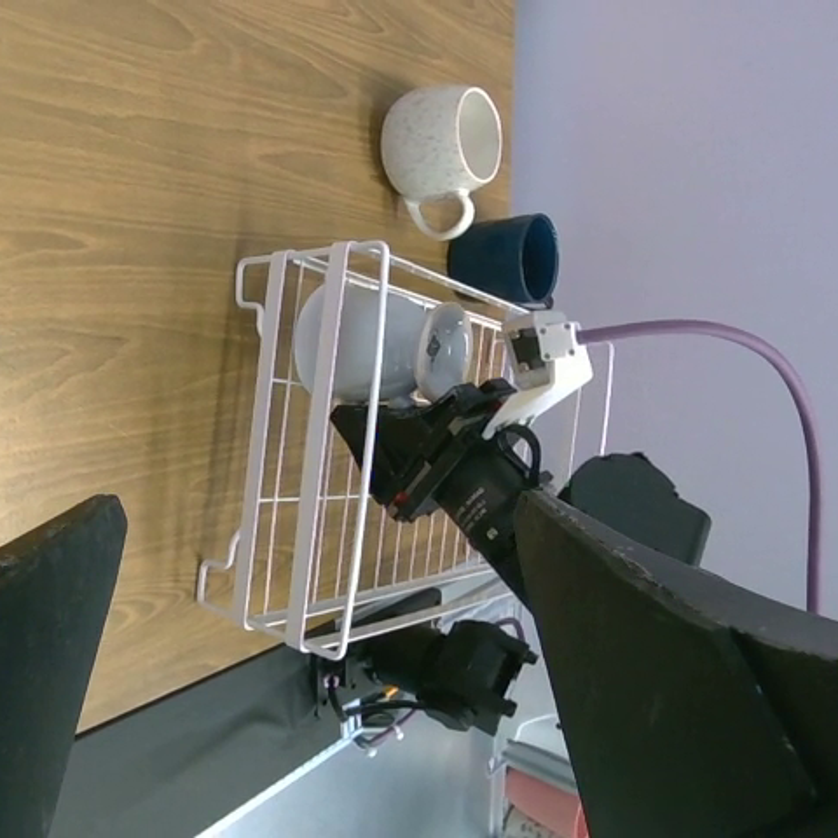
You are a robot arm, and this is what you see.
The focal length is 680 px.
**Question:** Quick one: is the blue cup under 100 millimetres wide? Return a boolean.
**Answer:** True

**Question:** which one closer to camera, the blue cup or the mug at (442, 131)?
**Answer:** The mug.

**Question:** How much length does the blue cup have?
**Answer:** 116 millimetres.

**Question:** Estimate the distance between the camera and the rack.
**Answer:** 605 millimetres.

